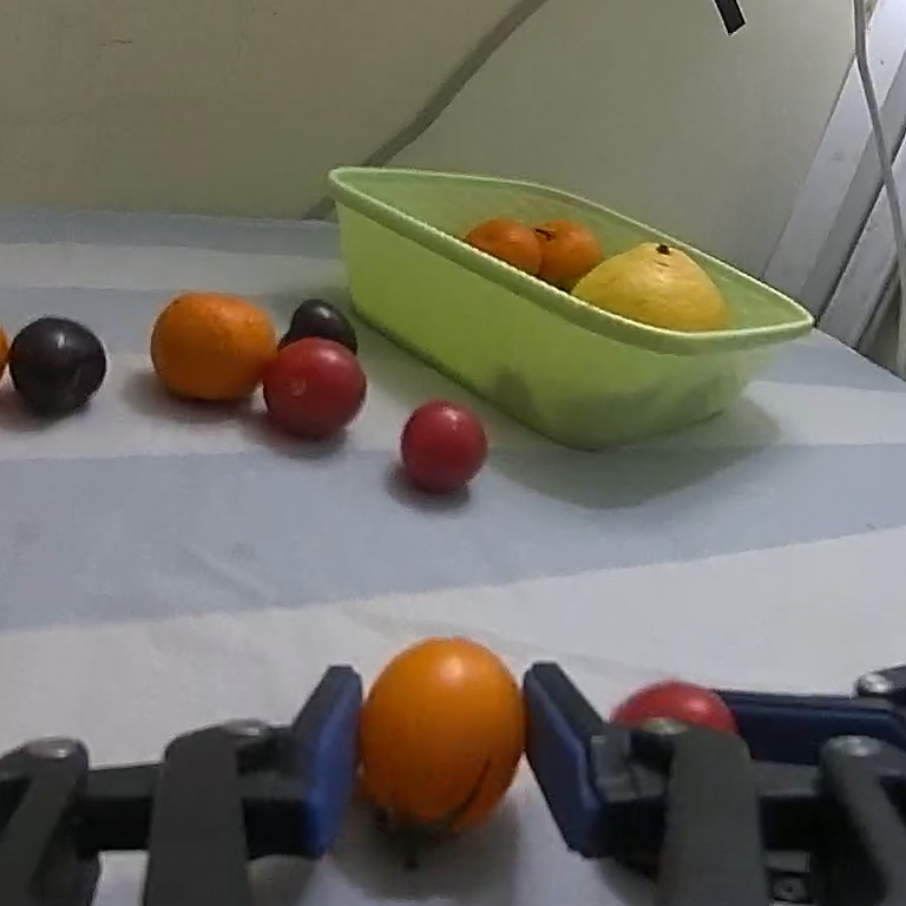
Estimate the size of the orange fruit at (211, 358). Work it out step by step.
Physical size ≈ 3.1 cm
Edges: (206, 401), (219, 294)
Size in pixels = √((219 - 206)² + (401 - 294)²) = 108 px
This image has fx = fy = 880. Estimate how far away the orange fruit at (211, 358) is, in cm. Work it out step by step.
Depth = focal length × physical size / size in pixels = 880 × 3.1 / 108 = 25.3 cm
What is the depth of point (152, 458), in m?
0.226
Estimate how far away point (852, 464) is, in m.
0.371
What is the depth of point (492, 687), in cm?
13.6
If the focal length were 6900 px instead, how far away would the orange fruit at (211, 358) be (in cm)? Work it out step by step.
Depth = focal length × physical size / size in pixels = 6900 × 3.1 / 108 = 198.1 cm
